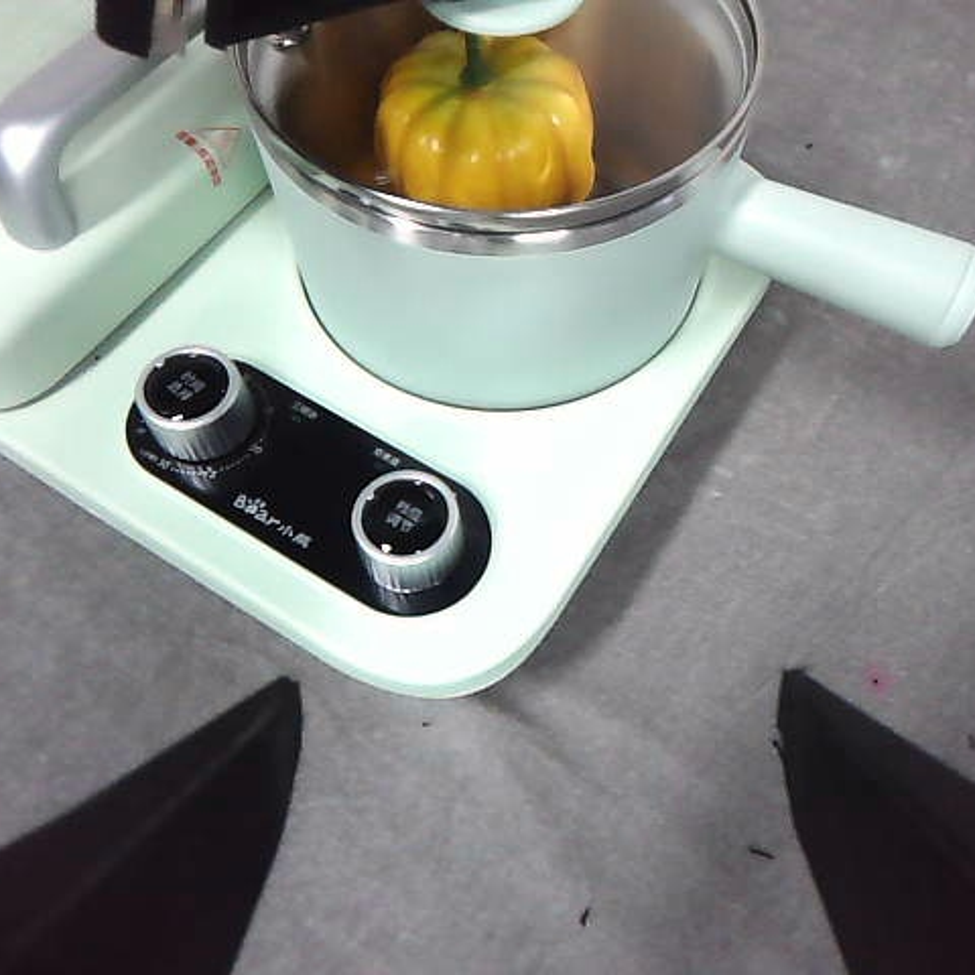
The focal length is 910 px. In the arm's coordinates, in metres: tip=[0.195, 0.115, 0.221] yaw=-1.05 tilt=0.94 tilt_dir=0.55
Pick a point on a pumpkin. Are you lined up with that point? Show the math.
Pumpkin: pixel (482, 118)
Where the gripper would land if lowered vertically: (551, 916)
Gap right in the image ~ -0.023 m
Gap up in the image ~ 0.232 m
Image right, in the arm's axes = (cos(yaw), sin(yaw)) = (cos(-1.05), sin(-1.05)) = (0.498, -0.867)
Image up, in the arm's axes = (-sin(yaw), cos(yaw)) = (0.867, 0.498)
Move = gap right * image right + gap up * image up = -0.023 * (0.498, -0.867) + 0.232 * (0.867, 0.498) = (0.190, 0.135) m
Target = tip + move = (0.195, 0.115) + (0.190, 0.135) = (0.385, 0.250) m
Distance to move = sqrt(0.190**2 + 0.135**2) = 0.233 m
Lined up (within 0.02 m)? 0.233 >= 0.02, so no
